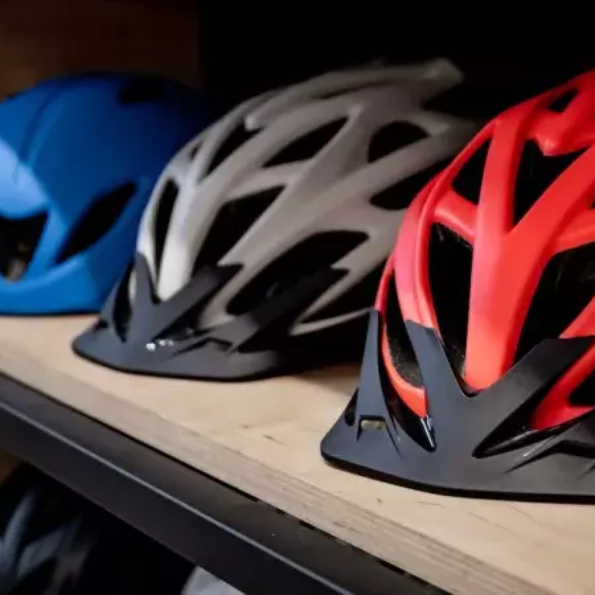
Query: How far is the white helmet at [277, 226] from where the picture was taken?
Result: Approx. 881 mm
